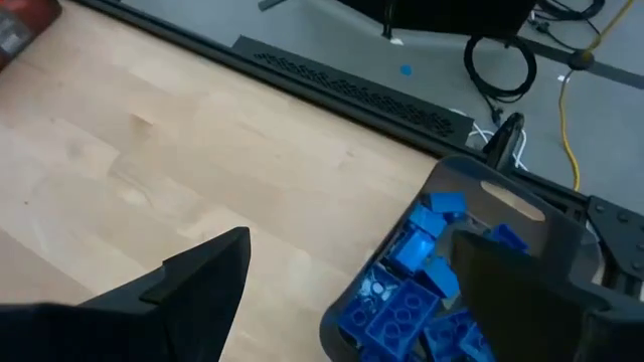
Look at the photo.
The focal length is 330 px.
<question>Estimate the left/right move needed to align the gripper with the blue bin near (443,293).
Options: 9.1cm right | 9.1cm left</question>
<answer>9.1cm right</answer>
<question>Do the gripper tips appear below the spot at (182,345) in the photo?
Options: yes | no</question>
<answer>no</answer>
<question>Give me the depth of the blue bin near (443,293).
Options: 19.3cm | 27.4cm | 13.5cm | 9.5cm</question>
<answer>27.4cm</answer>
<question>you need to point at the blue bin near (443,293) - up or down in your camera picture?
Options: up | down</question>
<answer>down</answer>
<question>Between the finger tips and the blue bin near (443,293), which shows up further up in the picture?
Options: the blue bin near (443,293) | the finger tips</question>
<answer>the finger tips</answer>
